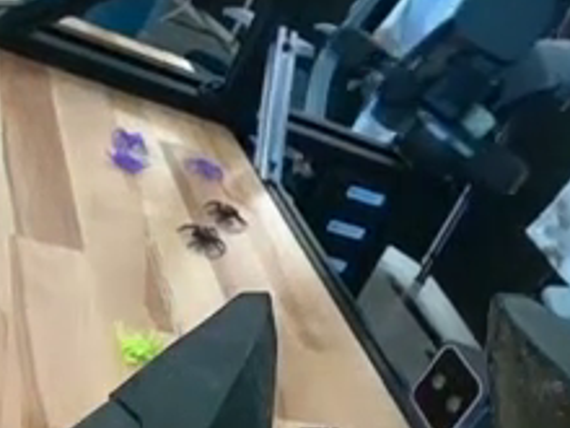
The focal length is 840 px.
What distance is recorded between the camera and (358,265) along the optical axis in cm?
95.7

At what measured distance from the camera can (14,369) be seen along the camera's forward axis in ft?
1.244

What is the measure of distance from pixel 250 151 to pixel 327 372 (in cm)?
33.1

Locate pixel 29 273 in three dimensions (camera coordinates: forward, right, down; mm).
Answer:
(450, -135, 31)

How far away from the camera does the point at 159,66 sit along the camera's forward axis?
827 mm

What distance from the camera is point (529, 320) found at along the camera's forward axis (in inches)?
3.65

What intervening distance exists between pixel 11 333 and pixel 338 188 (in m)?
0.561

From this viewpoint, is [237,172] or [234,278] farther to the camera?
[237,172]

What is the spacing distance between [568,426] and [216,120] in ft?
2.484

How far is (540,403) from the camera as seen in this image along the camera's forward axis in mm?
86

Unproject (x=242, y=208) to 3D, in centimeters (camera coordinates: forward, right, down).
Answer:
(66.4, -3.3, -0.4)

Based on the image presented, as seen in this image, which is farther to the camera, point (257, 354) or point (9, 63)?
point (9, 63)

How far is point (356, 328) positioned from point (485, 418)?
0.436ft

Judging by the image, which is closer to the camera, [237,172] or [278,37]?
[237,172]

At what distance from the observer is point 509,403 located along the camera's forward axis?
9.5 cm

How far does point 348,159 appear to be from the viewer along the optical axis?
0.921 metres

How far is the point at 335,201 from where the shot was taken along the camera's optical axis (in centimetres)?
92.6

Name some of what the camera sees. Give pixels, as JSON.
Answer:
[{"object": "glove", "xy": [550, 71]}]
